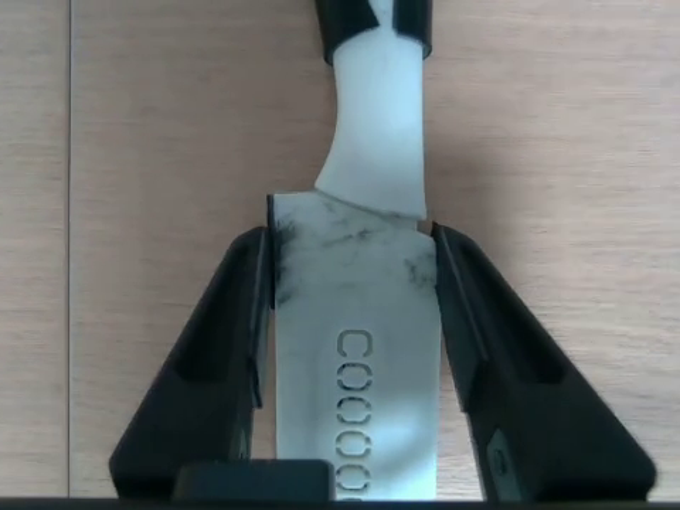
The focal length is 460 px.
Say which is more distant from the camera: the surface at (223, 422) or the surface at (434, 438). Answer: surface at (434, 438)
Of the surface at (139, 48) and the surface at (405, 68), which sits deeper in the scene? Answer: surface at (139, 48)
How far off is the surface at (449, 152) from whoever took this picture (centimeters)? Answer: 14.6
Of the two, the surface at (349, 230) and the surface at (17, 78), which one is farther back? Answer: surface at (17, 78)
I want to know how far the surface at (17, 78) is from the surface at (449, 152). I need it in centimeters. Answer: 13.8
